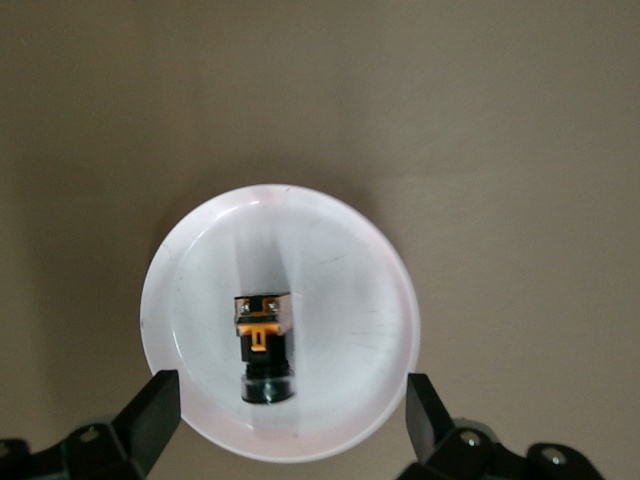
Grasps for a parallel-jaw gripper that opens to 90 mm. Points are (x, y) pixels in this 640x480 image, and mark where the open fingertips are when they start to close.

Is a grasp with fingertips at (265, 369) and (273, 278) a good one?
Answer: No

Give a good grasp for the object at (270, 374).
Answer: [[234, 338], [307, 334]]

